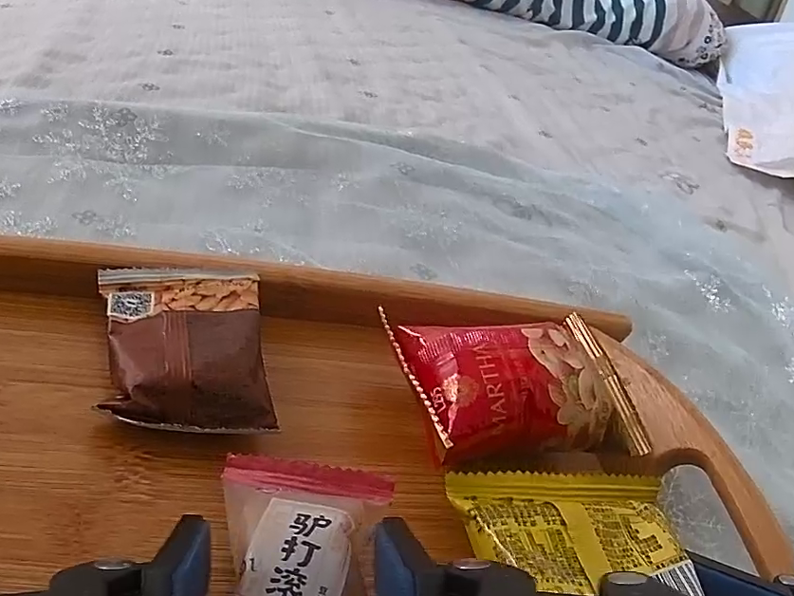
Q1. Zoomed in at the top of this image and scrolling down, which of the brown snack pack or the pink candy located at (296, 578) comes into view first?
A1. The brown snack pack.

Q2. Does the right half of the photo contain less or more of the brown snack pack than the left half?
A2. Less.

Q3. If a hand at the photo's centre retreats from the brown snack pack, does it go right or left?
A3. Right.

